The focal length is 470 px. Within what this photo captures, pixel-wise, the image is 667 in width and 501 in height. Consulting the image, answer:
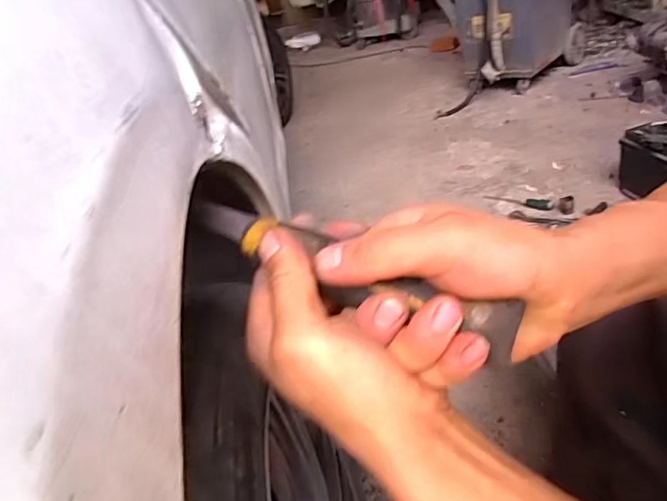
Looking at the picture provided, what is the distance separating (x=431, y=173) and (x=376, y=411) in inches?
73.82

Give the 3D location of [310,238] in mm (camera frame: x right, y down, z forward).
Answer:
(-10, -6, 250)

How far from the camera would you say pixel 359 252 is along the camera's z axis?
21.0 centimetres

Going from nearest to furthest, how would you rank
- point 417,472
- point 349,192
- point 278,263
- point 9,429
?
point 9,429
point 417,472
point 278,263
point 349,192

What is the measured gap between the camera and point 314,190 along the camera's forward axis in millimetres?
2065

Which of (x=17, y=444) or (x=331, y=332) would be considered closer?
(x=17, y=444)

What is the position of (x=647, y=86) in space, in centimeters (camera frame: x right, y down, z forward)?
(132.0, -69.0, 184.6)

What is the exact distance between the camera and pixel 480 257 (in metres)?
0.195

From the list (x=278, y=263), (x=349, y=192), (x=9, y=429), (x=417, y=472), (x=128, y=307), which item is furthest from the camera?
(x=349, y=192)

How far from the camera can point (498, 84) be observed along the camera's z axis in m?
2.511

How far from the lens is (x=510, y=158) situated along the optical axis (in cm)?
186.7

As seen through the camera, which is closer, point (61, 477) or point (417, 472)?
point (61, 477)

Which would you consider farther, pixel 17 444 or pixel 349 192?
pixel 349 192

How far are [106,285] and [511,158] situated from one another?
76.66 inches

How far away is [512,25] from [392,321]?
2670 millimetres

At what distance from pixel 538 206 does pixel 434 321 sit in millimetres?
1414

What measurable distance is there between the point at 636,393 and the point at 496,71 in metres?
2.302

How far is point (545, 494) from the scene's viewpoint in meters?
0.207

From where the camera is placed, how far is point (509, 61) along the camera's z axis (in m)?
2.475

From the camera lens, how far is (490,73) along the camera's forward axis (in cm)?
243.1

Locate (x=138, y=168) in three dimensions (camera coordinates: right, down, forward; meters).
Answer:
(-0.066, -0.028, 0.178)

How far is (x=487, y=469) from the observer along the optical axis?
20.0cm

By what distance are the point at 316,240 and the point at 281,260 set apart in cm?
2.7
